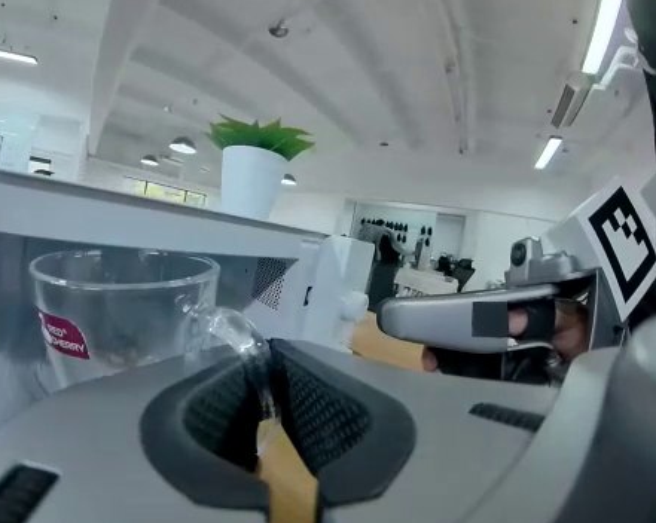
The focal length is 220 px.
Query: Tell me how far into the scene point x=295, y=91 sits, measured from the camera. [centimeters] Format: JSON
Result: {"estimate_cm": 392.7}
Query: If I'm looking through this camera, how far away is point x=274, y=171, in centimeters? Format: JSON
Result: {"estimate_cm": 31.3}
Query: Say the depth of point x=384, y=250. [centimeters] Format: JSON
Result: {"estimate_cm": 187.5}
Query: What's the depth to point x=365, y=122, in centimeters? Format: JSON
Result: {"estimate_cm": 505.8}
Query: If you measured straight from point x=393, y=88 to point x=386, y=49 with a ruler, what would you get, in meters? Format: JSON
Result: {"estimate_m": 1.012}
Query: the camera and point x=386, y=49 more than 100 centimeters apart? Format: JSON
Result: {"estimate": true}
